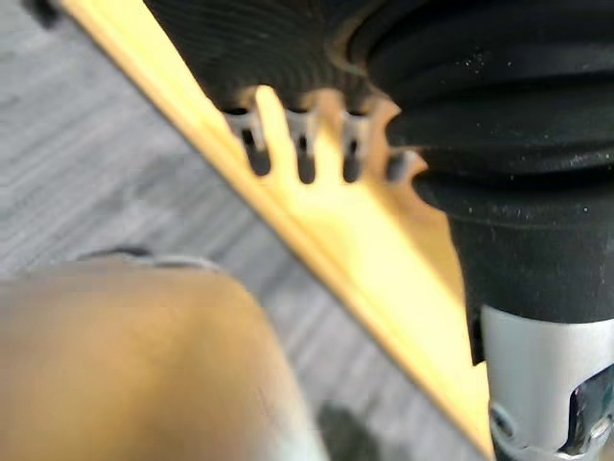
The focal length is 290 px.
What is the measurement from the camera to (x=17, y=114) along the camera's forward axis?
40.1 centimetres

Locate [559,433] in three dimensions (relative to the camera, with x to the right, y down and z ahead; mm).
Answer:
(57, 46, 67)

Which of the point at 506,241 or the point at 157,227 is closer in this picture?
the point at 506,241

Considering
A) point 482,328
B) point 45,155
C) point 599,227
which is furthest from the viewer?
point 45,155

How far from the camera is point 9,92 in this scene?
398mm

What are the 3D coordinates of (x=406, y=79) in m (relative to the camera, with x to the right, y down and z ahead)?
(0.019, -0.034, 0.062)

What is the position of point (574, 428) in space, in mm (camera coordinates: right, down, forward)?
(59, 43, 64)

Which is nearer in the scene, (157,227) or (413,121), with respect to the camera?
(413,121)

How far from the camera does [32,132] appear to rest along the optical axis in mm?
409

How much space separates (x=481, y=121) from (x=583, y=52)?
0.050 ft

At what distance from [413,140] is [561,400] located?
6.7cm

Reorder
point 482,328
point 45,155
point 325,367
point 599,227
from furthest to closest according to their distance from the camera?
point 325,367, point 45,155, point 482,328, point 599,227

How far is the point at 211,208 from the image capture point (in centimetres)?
52.1

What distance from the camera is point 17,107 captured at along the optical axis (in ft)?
1.318

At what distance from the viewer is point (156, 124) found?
19.10 inches

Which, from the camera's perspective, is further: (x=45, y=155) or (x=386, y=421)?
(x=386, y=421)

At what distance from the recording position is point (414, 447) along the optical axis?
69.9 cm

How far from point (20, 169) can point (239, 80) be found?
0.491m

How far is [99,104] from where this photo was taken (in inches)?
17.68

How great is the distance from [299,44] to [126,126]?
503mm

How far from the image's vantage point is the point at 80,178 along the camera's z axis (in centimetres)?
43.3
